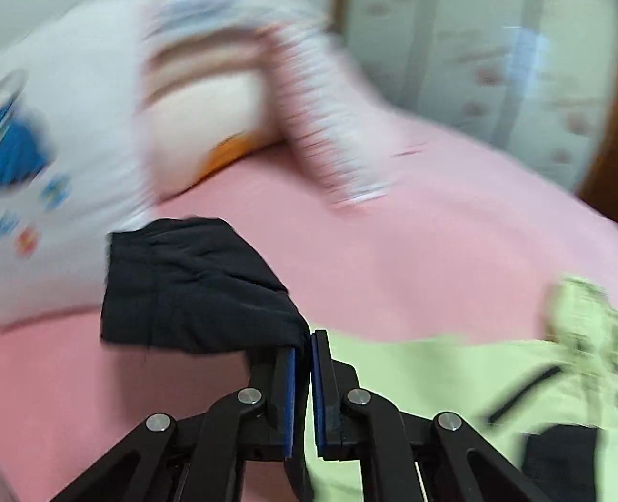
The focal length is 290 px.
Work out how far the spot at (293, 115) is from the camera's viewpoint.
~49.6 cm.
Which one's nearer, the spot at (404, 76) or the spot at (388, 221)?
The spot at (388, 221).
Ranking the spot at (199, 109) and the spot at (402, 349) by distance from the camera, which comes out farther?
The spot at (199, 109).
For this image, determine the depth of the spot at (404, 247).
~46.4 cm.
How far into the scene is the spot at (87, 123), counting from the camera?
~23.1 cm.
Tell me how far it is between the spot at (404, 247) and the spot at (293, 115).
~30.7 cm.
